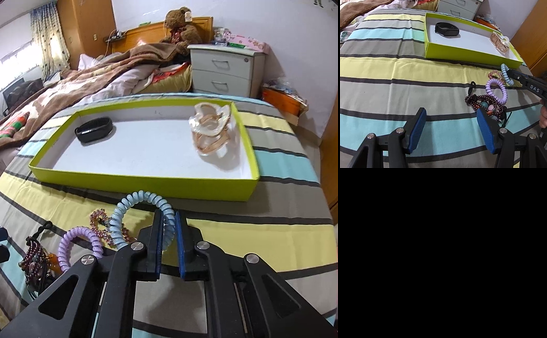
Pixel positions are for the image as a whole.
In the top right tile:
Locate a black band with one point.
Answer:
[446, 29]

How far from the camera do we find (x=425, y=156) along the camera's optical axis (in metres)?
0.101

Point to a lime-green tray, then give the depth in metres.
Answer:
[469,57], 0.198 metres

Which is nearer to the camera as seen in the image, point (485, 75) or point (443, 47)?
point (443, 47)

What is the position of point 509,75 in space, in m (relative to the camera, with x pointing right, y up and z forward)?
(0.155, 0.021, 0.217)

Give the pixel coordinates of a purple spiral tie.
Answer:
(497, 91)

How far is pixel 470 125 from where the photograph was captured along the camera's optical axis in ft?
0.457

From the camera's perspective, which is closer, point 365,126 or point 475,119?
point 365,126

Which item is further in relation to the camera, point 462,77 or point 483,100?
point 462,77

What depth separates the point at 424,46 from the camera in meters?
0.201

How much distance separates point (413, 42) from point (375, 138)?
7.24 inches

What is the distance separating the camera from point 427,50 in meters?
0.170

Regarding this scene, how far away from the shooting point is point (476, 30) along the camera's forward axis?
0.302m

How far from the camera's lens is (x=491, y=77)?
0.679 ft

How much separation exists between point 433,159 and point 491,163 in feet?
0.275

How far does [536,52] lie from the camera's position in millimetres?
597

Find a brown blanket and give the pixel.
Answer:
(357, 1)

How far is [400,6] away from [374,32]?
441 mm

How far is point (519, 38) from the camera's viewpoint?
0.953 meters

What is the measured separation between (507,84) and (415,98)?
19.9 cm

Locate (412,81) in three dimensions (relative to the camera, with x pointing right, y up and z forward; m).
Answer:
(-0.045, 0.004, 0.153)

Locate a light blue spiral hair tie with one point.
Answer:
[504,71]
